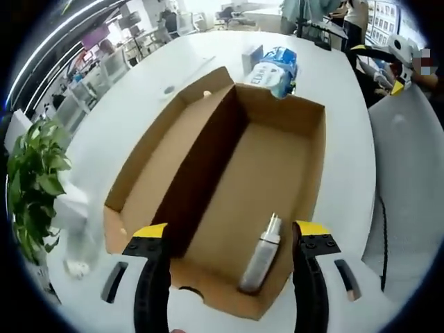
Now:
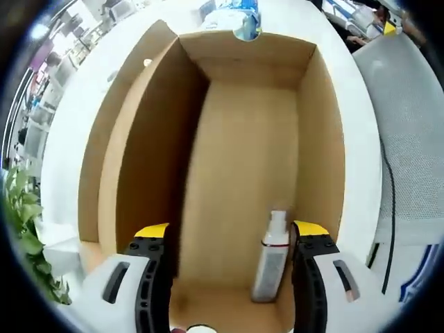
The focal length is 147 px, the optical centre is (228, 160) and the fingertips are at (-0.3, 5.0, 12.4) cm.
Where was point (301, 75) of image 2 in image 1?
[314, 127]
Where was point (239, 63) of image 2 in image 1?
[271, 112]
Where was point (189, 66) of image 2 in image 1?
[236, 107]
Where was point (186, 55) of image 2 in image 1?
[236, 99]
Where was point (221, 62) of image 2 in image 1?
[259, 109]
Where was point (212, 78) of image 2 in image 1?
[251, 119]
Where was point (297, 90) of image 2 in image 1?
[310, 138]
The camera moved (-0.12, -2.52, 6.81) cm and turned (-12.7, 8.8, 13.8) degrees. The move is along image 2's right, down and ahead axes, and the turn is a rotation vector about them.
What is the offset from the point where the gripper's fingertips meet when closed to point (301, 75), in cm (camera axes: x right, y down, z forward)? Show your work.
Same point in image 1: (314, 127)
Lens distortion: large, but it mostly cancels out here
Corrected for the turn = (314, 127) rotated by (12.7, -8.8, -13.8) degrees = (278, 76)
Shift in x = 278 − 301 = -23 px
Pixels from centre = 278 − 228 = 50 px
Depth = (focal length × move right − pixels from centre × move ahead) / shift = (147 × (-0.12) − 50 × 6.81) / (-23) = (-17.64 − 340.5) / (-23) = -358.14 / (-23) = 15.6 cm
Right of the camera ≈ 9.9 cm
Down from the camera ≈ -11.4 cm
From the fingertips = (right, down, depth) − fingertips = (9.9, -11.4, 15.6) − (-0.3, 5.0, 12.4) = (10.2, -16.4, 3.2) cm
If I closed now, would that point be between the fingertips? no
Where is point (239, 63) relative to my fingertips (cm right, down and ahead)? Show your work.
Same point in image 1: (271, 112)
Lens distortion: too large to triangulate
Estimated depth ≈ 15.1 cm
Right of the camera ≈ 1.4 cm
Down from the camera ≈ -11.8 cm
From the fingertips = (right, down, depth) − fingertips = (1.4, -11.8, 15.1) − (-0.3, 5.0, 12.4) = (1.7, -16.8, 2.7) cm
If I closed now, would that point be between the fingertips? no
